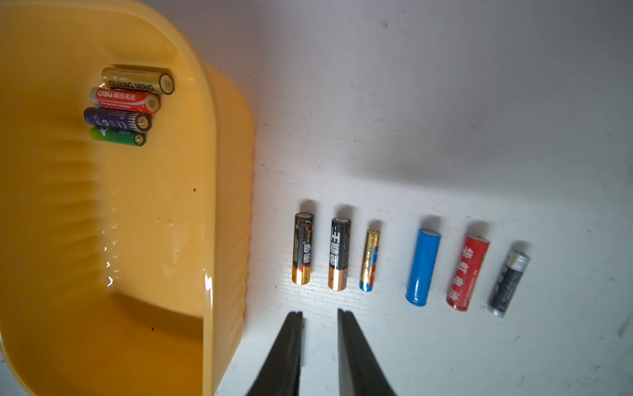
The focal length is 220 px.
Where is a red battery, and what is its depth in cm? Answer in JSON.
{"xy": [475, 245], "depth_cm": 13.8}
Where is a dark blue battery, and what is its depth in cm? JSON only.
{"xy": [427, 245], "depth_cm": 14.4}
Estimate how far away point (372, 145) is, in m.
0.150
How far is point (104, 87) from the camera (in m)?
0.167
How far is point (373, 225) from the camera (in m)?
0.159
